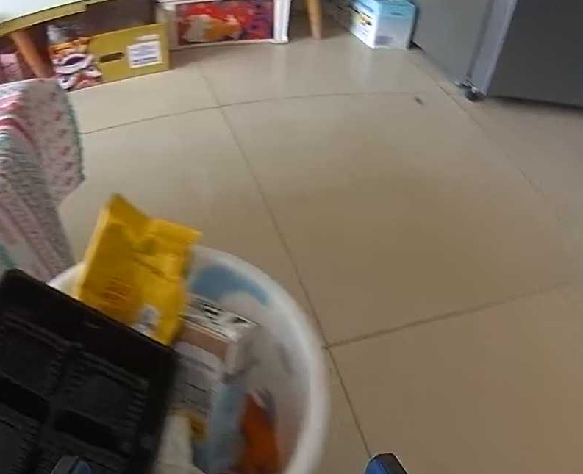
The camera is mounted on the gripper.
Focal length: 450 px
<question>Find out if the black plastic tray located at (51, 385) is farther than 9cm from the camera
(a) No (b) Yes</question>
<answer>(b)</answer>
<question>quick check: the surface at (141, 37) or the yellow bag located at (138, 261) closer to cam?
(a) the surface at (141, 37) (b) the yellow bag located at (138, 261)</question>
<answer>(b)</answer>
<question>From this vantage point, how far off is the surface at (342, 38)?
(a) 30.3cm (b) 256.6cm (c) 125.9cm (d) 61.8cm</question>
<answer>(c)</answer>
<question>what is distance between the surface at (80, 221) and the bin located at (300, 357)
(a) 108.4cm (b) 31.0cm (c) 58.0cm</question>
<answer>(c)</answer>
<question>Where along the depth axis is the bin located at (300, 357), counting from the camera?
(a) 124.9cm (b) 40.5cm (c) 71.1cm (d) 23.1cm</question>
<answer>(d)</answer>
